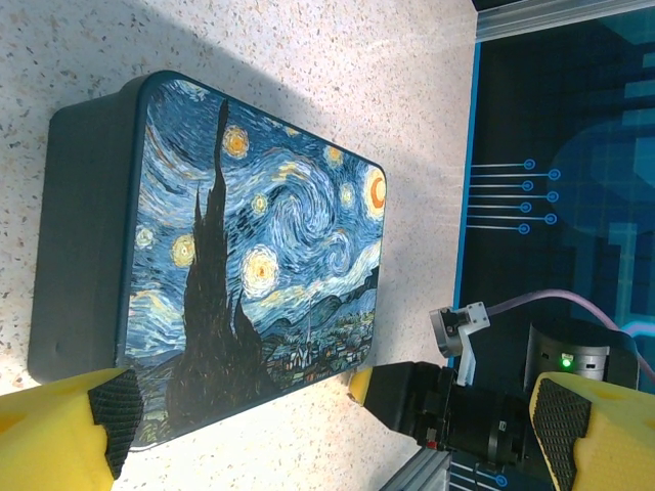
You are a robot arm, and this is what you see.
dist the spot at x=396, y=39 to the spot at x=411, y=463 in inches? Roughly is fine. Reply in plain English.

The vector from the spot at x=396, y=39 to the spot at x=411, y=463 has a length of 22 inches.

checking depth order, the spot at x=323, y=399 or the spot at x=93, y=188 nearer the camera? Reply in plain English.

Depth-wise, of the spot at x=323, y=399 and the spot at x=93, y=188, the nearer is the spot at x=93, y=188.

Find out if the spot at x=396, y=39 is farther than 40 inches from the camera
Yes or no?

no

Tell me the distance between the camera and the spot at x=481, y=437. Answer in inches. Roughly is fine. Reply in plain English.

The spot at x=481, y=437 is at a depth of 13 inches.

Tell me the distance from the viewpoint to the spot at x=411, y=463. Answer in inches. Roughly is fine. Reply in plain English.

The distance from the camera to the spot at x=411, y=463 comes out to 22 inches.

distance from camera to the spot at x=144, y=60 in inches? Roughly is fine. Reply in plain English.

In camera coordinates, the spot at x=144, y=60 has a depth of 8 inches.

